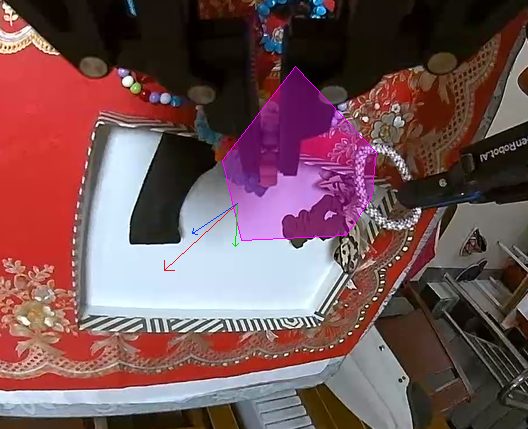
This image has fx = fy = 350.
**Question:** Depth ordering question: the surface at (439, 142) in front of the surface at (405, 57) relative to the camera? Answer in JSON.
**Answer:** {"answer": false}

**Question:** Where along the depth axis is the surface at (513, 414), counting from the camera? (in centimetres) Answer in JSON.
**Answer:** {"answer_cm": 251.8}

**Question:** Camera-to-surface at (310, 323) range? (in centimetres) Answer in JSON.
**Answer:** {"answer_cm": 48.1}

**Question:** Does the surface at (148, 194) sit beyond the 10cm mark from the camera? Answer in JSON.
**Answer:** {"answer": true}

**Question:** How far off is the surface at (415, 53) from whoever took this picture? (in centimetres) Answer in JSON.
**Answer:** {"answer_cm": 7.1}

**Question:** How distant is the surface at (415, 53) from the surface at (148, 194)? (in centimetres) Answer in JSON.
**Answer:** {"answer_cm": 25.9}

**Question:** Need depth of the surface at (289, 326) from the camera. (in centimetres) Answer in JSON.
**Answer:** {"answer_cm": 46.0}

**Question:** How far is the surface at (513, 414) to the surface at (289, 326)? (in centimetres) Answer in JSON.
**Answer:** {"answer_cm": 378.5}

